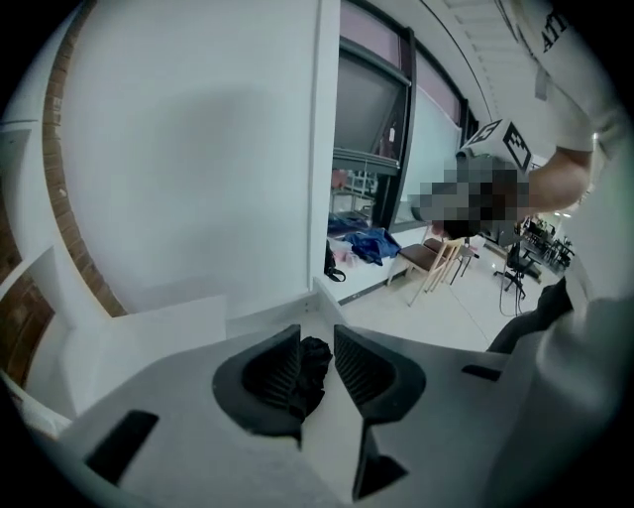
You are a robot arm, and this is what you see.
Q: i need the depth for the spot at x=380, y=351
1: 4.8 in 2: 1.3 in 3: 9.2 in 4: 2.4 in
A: 4
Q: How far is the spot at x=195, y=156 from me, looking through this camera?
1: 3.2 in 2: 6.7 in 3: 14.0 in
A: 3
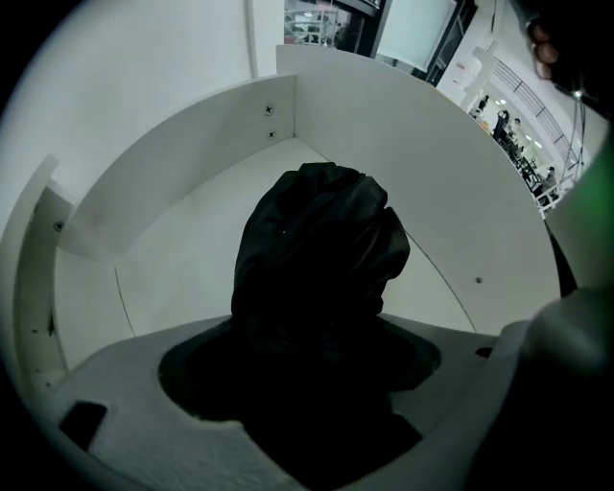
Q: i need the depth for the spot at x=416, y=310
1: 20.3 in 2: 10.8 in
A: 2
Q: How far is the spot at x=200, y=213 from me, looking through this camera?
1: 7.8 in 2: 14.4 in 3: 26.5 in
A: 2
